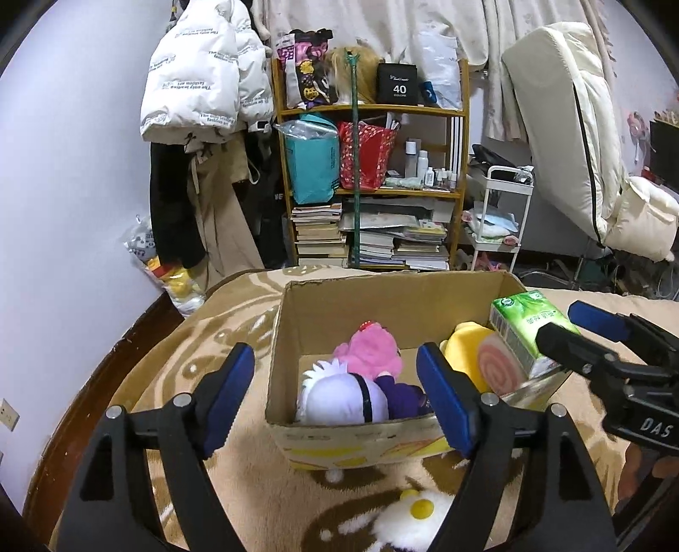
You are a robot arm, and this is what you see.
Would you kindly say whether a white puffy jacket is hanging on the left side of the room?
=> Yes, it is.
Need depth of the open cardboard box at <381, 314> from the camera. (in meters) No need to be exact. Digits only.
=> 0.27
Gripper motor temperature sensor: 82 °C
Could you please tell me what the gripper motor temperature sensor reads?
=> 82 °C
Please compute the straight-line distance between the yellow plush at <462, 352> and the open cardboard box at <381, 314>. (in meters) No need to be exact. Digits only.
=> 0.10
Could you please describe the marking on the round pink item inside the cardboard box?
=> It has a spiral swirl marking.
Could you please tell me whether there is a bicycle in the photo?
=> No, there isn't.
